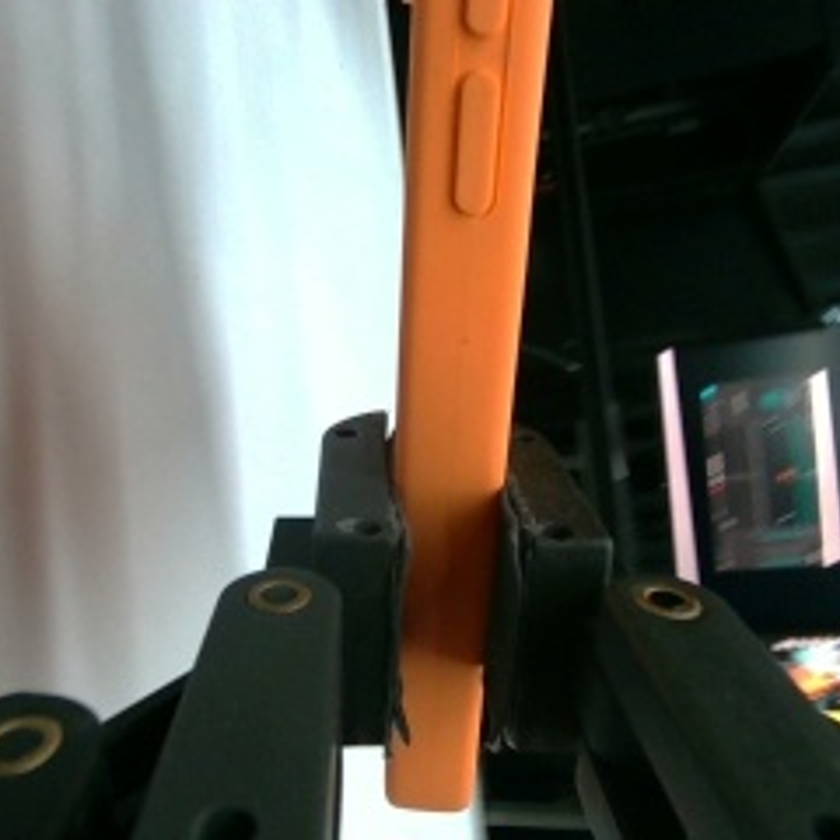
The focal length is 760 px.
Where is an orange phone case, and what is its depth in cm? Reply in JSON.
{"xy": [481, 40], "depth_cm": 7.0}
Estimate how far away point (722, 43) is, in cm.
124.7
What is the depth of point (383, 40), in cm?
42.2
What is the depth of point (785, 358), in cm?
133.8
